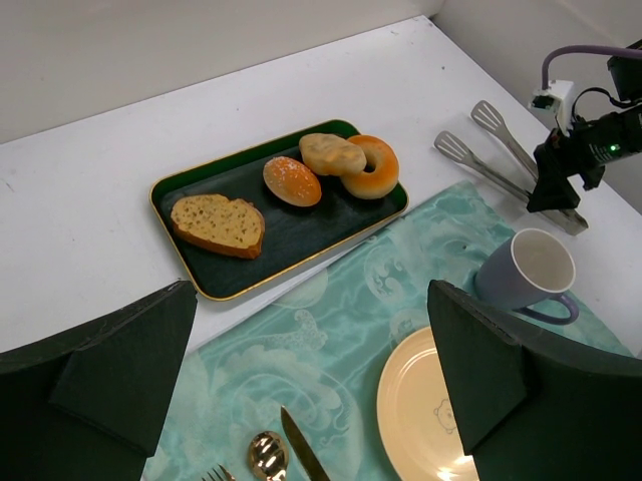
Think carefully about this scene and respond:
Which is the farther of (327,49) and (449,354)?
(327,49)

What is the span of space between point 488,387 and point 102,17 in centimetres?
53.3

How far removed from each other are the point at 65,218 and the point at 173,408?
0.257 meters

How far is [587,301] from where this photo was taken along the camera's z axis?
559 millimetres

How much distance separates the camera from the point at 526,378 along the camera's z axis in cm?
7.5

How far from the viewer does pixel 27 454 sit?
0.237 feet

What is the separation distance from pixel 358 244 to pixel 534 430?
0.449 metres

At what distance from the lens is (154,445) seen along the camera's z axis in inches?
4.64

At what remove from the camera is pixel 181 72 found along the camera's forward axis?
0.563m

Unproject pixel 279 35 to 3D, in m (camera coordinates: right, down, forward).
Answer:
(-0.071, -0.335, 0.620)

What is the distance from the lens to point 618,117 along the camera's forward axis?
1.553 ft

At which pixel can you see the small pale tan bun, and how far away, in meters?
(331, 152), 0.494 meters

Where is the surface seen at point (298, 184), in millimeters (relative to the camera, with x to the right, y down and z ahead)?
(-32, -77, 495)

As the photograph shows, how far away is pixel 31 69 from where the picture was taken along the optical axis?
0.436 meters

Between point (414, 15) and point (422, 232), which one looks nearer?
point (422, 232)

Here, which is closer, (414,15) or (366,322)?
(366,322)

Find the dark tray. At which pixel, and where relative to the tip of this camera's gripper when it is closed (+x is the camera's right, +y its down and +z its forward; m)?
(300, 241), offset (-0.024, -0.023, 0.356)

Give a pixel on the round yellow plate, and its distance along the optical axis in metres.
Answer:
(410, 400), 0.437 metres

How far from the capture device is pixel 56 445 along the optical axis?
78 millimetres

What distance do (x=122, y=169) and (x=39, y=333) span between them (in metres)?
0.217
